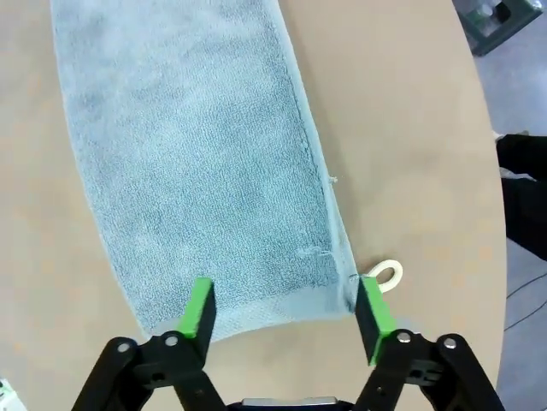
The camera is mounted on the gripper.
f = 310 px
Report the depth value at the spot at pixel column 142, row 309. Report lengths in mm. Its depth is about 217 mm.
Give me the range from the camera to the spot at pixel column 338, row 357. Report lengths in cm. 21.7 cm.
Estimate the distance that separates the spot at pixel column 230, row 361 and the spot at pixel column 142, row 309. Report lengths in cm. ~8.0 cm
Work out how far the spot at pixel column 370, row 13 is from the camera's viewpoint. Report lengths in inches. The spot at pixel column 370, row 13 sits about 6.8 in away.
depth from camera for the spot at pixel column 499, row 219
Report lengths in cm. The camera is 19.4 cm from the spot at pixel column 499, row 219.
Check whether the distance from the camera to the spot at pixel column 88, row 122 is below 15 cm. no
